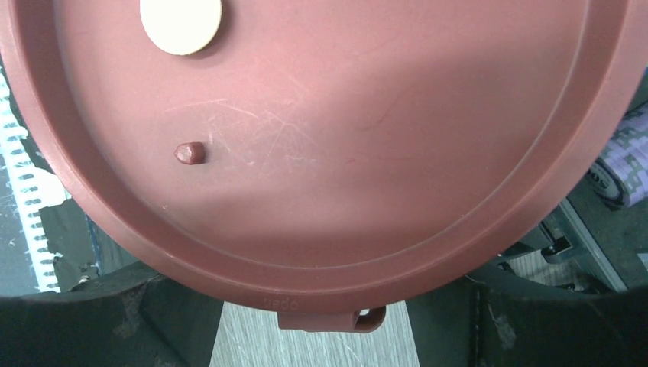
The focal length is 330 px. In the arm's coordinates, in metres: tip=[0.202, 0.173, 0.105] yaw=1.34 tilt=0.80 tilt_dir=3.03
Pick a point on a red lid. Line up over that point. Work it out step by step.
Red lid: pixel (394, 125)
Spot straight below the gripper: (313, 227)
Error right in the image ~ 0.029 m
Error up in the image ~ 0.039 m
Image right, in the arm's axes = (cos(yaw), sin(yaw)) = (cos(1.34), sin(1.34)) = (0.229, 0.973)
Image up, in the arm's axes = (-sin(yaw), cos(yaw)) = (-0.973, 0.229)
Move = error right * image right + error up * image up = 0.029 * (0.229, 0.973) + 0.039 * (-0.973, 0.229) = (-0.031, 0.037) m
Goal = tip + move = (0.202, 0.173) + (-0.031, 0.037) = (0.171, 0.210) m
Length of the move = sqrt((-0.031)**2 + 0.037**2) = 0.048 m
Lined up before moving (within 0.02 m)? 0.048 >= 0.02, so no
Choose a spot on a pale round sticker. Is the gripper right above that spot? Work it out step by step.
Pale round sticker: pixel (181, 22)
Spot straight below the gripper: (313, 227)
Error right in the image ~ -0.022 m
Error up in the image ~ 0.064 m
Image right, in the arm's axes = (cos(yaw), sin(yaw)) = (cos(1.34), sin(1.34)) = (0.229, 0.973)
Image up, in the arm's axes = (-sin(yaw), cos(yaw)) = (-0.973, 0.229)
Move = error right * image right + error up * image up = -0.022 * (0.229, 0.973) + 0.064 * (-0.973, 0.229) = (-0.067, -0.007) m
Goal = tip + move = (0.202, 0.173) + (-0.067, -0.007) = (0.135, 0.166) m
Length of the move = sqrt((-0.067)**2 + (-0.007)**2) = 0.067 m
Lined up (within 0.02 m)? 0.067 >= 0.02, so no
